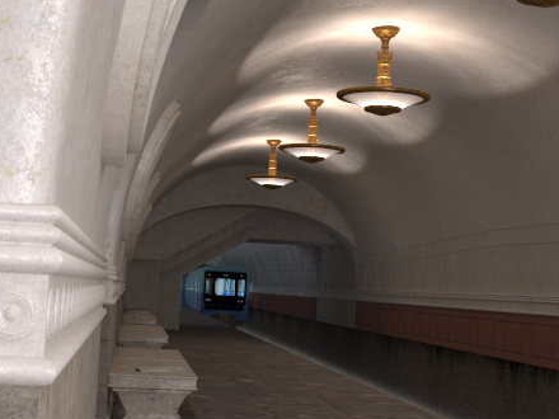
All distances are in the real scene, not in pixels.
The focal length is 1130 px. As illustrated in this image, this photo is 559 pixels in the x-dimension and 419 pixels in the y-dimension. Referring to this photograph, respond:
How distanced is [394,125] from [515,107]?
4.06 m

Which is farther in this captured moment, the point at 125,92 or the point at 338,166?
the point at 338,166

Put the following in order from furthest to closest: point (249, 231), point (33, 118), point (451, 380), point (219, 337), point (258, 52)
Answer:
point (249, 231) > point (219, 337) > point (451, 380) > point (258, 52) > point (33, 118)

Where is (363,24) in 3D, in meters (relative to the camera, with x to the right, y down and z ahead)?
(0.90, -1.97, 12.03)

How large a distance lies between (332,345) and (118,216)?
23738 millimetres

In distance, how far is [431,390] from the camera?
2076 centimetres

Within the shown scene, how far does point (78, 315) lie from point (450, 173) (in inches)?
600

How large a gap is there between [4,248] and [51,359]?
18 centimetres

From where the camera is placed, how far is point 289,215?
29.0 meters

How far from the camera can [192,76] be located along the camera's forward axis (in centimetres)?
933

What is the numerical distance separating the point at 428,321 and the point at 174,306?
9382 millimetres

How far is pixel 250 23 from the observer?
9.55 metres

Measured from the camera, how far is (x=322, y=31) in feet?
39.3

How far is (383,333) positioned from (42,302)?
910 inches

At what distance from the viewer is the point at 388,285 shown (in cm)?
2413

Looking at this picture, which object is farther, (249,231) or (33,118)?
(249,231)

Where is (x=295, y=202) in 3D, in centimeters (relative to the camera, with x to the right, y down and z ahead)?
(37, -17, 2657)

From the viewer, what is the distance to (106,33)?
237 cm

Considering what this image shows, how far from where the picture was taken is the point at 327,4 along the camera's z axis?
34.9ft

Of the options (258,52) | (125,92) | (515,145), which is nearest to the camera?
(125,92)

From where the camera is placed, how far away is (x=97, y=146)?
113 inches

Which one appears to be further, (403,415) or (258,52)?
(258,52)

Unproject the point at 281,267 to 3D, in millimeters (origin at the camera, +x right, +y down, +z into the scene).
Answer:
(56, 2076, 40603)
